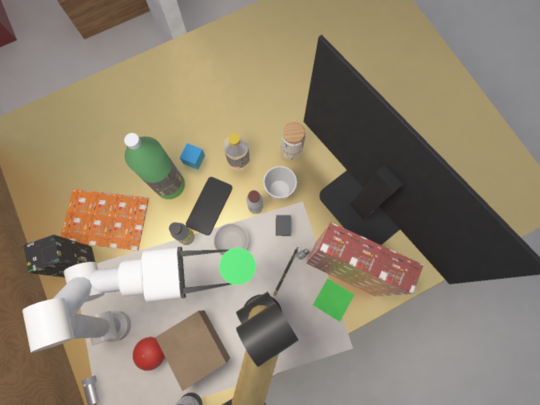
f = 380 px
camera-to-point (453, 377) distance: 151 cm.
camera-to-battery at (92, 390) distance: 92 cm.
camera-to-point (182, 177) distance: 107 cm.
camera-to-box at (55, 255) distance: 84 cm.
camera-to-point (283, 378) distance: 151 cm.
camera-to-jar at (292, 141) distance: 98 cm.
